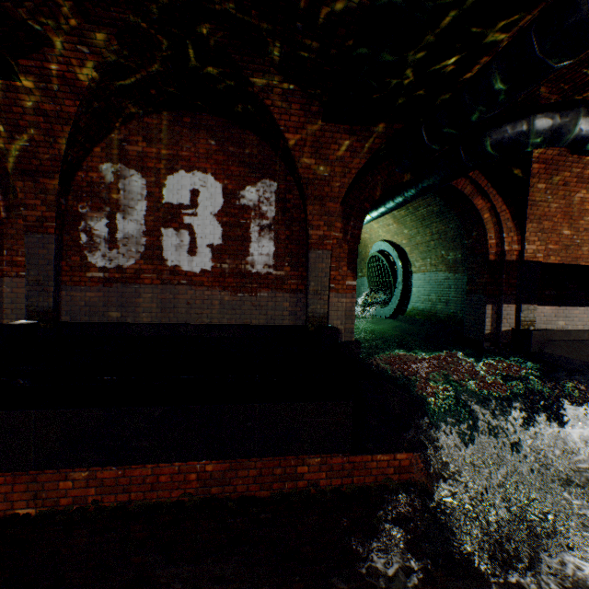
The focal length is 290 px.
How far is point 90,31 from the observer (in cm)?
378

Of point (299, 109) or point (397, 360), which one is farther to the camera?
point (397, 360)

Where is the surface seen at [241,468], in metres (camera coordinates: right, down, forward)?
(-0.68, 2.24, 3.78)

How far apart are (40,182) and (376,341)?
9.07 meters

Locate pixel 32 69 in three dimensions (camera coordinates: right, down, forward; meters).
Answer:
(-3.68, -3.16, 4.14)

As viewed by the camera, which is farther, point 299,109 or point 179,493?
point 299,109

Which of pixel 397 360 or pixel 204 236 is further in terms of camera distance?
pixel 397 360

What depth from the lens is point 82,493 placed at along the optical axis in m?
3.49

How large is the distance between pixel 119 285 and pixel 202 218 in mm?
2006

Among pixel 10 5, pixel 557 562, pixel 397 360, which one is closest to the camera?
pixel 10 5

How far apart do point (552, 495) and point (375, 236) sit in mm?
10313

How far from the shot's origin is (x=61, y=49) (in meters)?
3.96

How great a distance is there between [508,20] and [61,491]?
7.60 metres

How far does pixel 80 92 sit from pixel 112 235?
2214 millimetres

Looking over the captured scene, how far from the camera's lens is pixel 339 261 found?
6.12 meters

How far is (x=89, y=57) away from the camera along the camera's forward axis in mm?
4055

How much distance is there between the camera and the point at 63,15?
3.55 meters

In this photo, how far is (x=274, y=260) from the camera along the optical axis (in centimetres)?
601

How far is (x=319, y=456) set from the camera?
3.95 m

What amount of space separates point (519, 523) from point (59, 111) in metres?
9.75

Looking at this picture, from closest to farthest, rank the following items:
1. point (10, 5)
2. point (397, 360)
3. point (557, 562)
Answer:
point (10, 5), point (557, 562), point (397, 360)

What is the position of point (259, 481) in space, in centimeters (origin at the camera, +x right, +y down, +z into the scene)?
(-46, 243, 382)

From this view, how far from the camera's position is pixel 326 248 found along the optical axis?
5.96 meters
